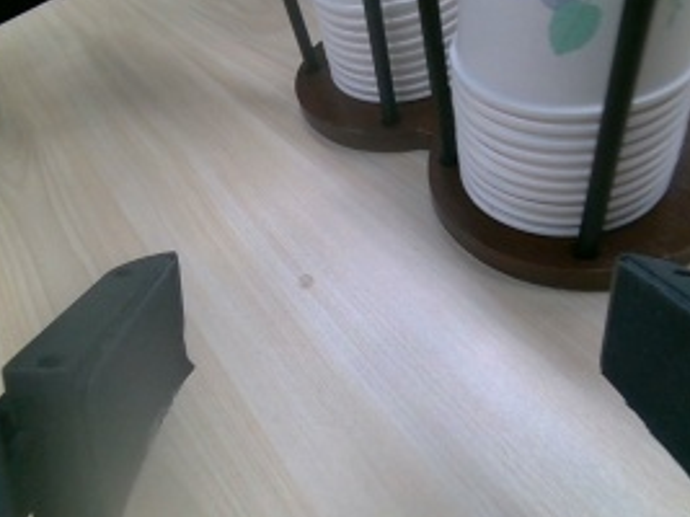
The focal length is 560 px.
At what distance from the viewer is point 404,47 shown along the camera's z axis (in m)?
0.23

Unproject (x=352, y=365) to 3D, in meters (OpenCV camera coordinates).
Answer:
(0.003, 0.035, 0.187)

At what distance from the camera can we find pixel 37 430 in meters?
0.07

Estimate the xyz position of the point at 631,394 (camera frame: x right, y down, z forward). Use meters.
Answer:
(0.047, 0.022, 0.093)

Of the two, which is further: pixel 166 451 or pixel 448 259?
pixel 448 259

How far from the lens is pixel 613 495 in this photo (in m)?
0.15

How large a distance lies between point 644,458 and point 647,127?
3.53 inches

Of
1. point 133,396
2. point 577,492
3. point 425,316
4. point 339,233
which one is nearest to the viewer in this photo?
point 133,396

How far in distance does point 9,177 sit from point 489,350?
0.895 ft

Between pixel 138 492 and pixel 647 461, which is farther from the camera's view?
pixel 138 492

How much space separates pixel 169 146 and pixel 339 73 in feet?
0.32

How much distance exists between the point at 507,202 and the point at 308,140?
114mm

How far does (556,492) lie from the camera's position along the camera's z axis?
151mm

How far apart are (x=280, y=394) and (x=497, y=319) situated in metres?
0.08

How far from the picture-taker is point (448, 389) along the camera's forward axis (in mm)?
175

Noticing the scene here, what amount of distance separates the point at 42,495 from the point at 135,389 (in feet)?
0.05

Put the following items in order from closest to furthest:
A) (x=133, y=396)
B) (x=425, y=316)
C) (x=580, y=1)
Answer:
(x=133, y=396) < (x=580, y=1) < (x=425, y=316)

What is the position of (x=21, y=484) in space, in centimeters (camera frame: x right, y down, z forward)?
(-3.9, 2.7, 6.7)

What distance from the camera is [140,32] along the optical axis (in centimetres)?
38.1

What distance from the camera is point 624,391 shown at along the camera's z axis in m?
0.10

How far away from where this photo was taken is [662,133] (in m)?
0.16

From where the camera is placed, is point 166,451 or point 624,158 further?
point 166,451

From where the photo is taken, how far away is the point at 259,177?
0.26m
